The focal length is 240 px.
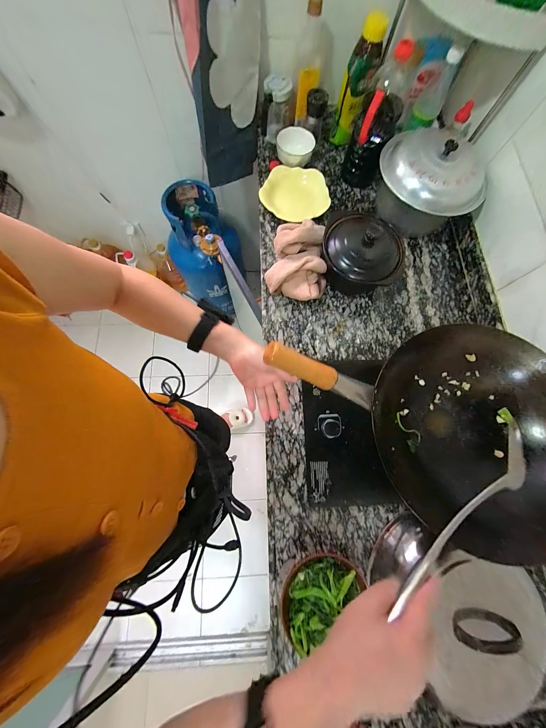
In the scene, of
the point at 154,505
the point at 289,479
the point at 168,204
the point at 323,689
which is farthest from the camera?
the point at 168,204

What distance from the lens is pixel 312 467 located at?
530 mm

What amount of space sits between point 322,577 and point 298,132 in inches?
43.93

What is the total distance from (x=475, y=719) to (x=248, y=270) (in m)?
1.755

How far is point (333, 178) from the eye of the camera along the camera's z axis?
28.88 inches

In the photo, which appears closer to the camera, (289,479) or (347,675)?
(347,675)

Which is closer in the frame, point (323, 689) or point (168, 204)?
point (323, 689)

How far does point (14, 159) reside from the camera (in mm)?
796

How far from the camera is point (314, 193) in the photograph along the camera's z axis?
0.687 meters

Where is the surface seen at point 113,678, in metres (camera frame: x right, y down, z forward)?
(-0.693, 1.362, 1.032)

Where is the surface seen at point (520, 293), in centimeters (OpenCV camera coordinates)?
(57.1, -16.3, 54.9)

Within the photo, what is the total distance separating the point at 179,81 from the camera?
671 millimetres

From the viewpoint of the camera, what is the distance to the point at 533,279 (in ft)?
1.726

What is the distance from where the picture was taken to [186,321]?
370 mm

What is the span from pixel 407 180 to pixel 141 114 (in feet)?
2.839

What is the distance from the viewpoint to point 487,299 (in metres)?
0.609

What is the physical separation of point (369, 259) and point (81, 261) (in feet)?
1.792

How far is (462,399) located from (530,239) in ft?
1.333

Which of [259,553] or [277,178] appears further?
[259,553]

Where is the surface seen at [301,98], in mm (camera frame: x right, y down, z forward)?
(87, -816, 730)

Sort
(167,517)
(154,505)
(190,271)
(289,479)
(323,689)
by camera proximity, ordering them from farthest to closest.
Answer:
(190,271) > (289,479) > (167,517) > (154,505) > (323,689)

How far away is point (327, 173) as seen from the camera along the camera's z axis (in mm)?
779

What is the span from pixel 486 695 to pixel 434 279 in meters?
0.807
